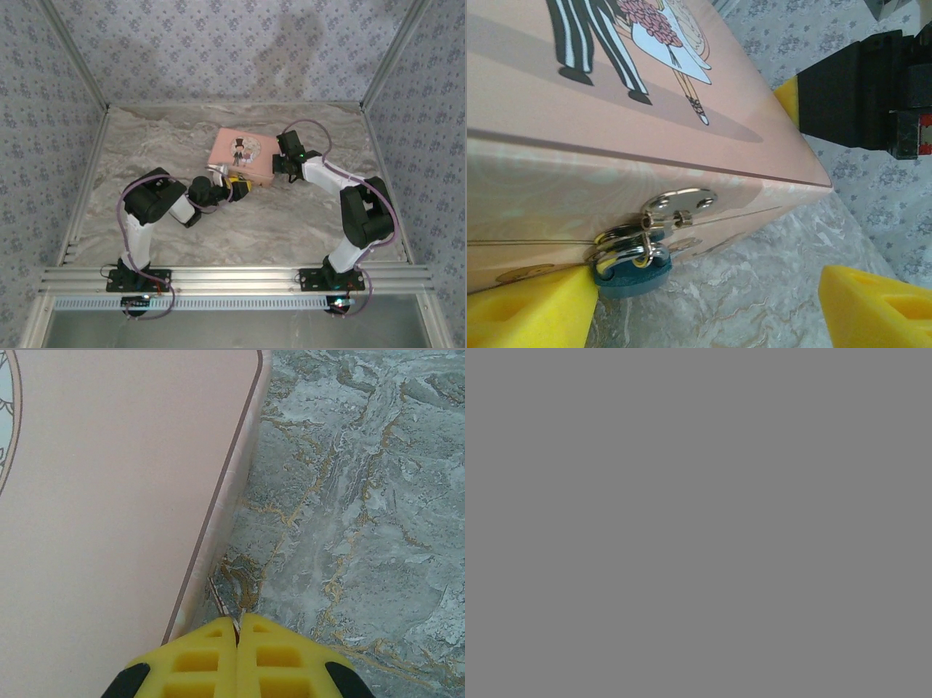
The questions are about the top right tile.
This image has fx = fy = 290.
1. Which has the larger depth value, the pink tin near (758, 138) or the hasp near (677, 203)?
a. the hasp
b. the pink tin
b
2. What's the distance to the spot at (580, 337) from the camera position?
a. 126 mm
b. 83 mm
b
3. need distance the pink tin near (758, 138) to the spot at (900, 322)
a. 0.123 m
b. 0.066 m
b
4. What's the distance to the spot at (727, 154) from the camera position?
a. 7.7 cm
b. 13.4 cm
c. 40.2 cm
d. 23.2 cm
a
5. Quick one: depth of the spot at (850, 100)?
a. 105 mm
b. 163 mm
b
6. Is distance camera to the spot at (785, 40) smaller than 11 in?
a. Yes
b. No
b
